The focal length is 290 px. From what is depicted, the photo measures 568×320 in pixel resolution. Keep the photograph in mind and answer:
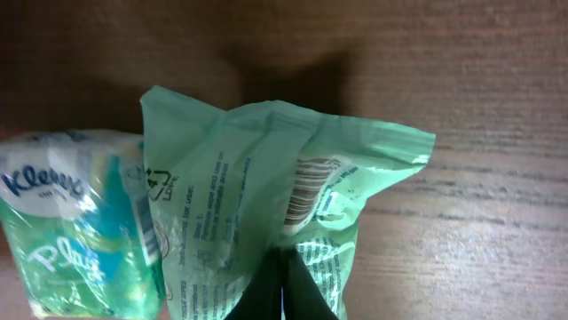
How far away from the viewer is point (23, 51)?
4.39 inches

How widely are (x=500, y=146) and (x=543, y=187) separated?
2.3 cm

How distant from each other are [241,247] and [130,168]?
0.05 meters

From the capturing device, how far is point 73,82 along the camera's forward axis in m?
0.11

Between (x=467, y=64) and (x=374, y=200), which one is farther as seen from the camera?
(x=374, y=200)

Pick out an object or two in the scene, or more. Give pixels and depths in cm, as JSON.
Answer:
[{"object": "black-striped printed barcode", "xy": [305, 192], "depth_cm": 8.2}]

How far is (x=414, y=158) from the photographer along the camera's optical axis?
0.261ft

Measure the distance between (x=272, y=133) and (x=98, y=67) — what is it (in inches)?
3.06

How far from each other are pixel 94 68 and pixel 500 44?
142mm

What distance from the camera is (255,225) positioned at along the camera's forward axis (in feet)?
0.27

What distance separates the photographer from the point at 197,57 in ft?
0.34

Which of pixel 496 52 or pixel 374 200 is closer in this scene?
pixel 496 52

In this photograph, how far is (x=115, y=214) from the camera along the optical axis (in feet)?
0.32

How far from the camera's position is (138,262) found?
0.342 ft

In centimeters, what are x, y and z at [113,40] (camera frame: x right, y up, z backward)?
(-6.2, 4.4, -10.5)

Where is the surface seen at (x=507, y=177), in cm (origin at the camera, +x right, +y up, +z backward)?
(8.2, -0.7, -10.4)

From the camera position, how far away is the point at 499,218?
0.11 m
